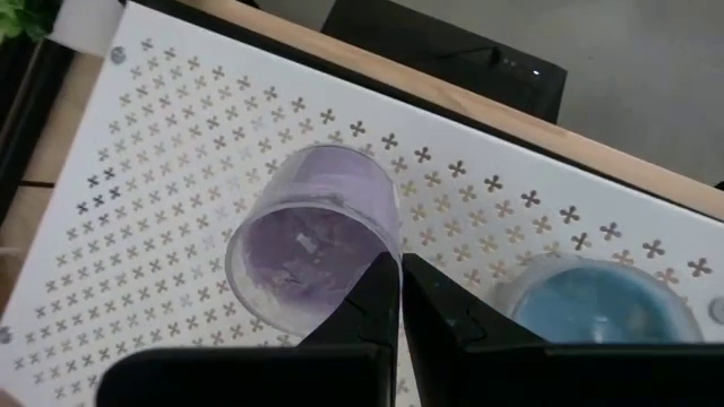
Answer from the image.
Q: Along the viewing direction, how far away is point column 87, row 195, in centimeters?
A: 20.0cm or so.
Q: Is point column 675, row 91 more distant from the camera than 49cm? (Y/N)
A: Y.
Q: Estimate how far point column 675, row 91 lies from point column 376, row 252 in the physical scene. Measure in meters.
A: 1.326m
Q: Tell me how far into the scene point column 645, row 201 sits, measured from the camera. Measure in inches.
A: Depth: 5.6in.
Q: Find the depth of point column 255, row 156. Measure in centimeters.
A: It's about 18.0cm away.
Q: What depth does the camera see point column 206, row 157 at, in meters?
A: Close to 0.185m.
